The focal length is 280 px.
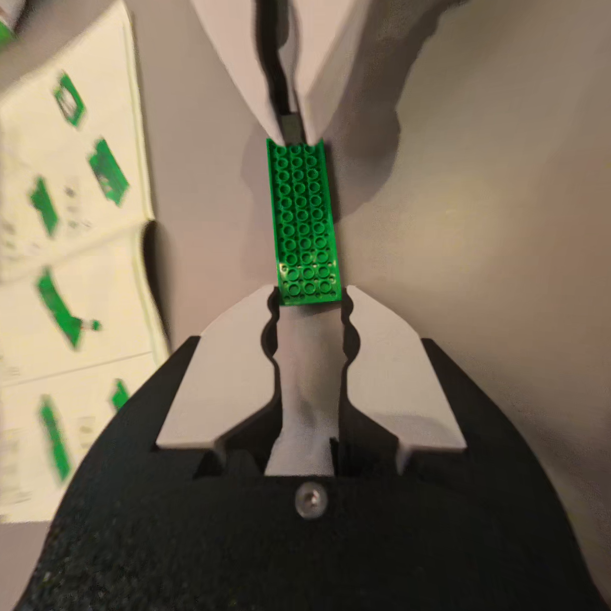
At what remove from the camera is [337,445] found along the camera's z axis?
138mm

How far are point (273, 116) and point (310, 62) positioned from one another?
2.4 centimetres

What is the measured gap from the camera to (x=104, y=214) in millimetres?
215

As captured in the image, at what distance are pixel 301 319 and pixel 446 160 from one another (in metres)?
0.110

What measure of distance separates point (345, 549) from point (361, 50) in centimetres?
22.4

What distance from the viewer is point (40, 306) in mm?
206

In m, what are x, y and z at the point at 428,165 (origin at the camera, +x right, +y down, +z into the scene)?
(0.064, -0.072, 0.141)

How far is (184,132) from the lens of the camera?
0.201 m

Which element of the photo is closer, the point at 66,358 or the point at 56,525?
the point at 56,525

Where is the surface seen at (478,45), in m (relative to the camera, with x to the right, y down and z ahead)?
(0.088, -0.132, 0.141)

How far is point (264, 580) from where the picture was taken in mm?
41

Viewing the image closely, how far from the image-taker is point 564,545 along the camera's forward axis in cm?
4.7

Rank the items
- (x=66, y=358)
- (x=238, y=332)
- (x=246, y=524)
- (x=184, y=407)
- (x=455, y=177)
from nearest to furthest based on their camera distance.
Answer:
(x=246, y=524)
(x=184, y=407)
(x=238, y=332)
(x=455, y=177)
(x=66, y=358)

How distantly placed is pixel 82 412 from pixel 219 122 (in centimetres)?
22.6

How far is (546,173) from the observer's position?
4.86 inches

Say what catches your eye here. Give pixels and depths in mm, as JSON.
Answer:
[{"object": "long green lego plate", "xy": [301, 221], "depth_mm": 146}, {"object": "open instruction booklet", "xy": [72, 228], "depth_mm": 226}, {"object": "small dark brick", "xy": [291, 126], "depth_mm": 112}]

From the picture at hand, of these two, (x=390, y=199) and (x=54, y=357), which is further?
(x=54, y=357)

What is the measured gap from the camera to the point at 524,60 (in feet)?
0.435
